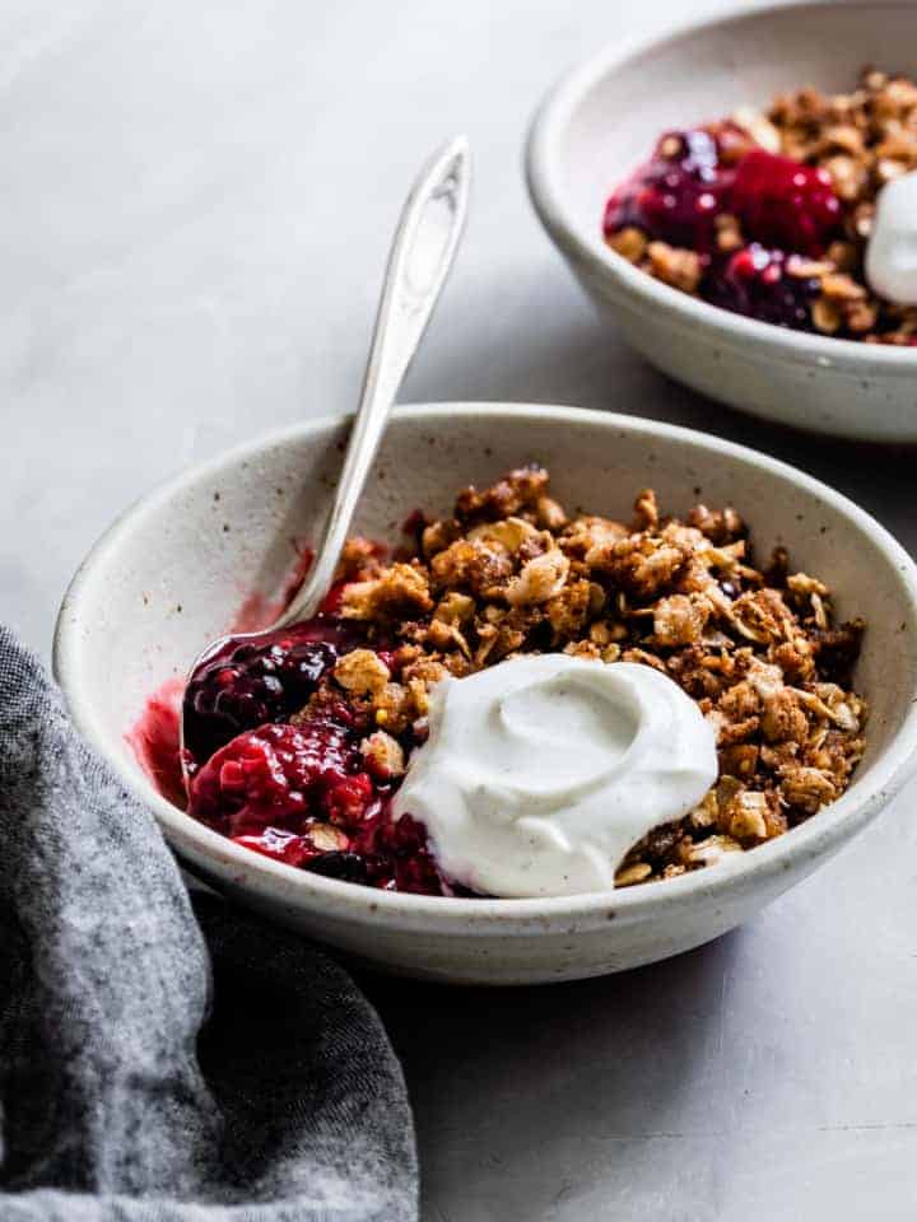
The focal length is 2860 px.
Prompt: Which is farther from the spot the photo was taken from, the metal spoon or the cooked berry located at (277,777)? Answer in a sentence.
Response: That would be the metal spoon.

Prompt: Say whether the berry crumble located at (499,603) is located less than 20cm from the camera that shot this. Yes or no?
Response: no

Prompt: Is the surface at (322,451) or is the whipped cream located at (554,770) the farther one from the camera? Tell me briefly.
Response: Probably the surface at (322,451).

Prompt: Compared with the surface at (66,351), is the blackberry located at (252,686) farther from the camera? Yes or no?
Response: no

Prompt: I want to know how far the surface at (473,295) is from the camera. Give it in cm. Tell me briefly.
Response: Maybe 66.7cm.

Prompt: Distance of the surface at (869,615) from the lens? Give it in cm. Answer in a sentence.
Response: Its depth is about 50.3cm.

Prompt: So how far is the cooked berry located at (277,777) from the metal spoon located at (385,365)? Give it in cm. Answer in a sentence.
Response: It comes to 11.1cm.

